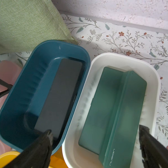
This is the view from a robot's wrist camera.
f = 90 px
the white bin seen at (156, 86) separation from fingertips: 18.1 cm
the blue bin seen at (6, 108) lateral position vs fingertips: Left: 21.0 cm
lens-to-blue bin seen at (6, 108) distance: 21.8 cm
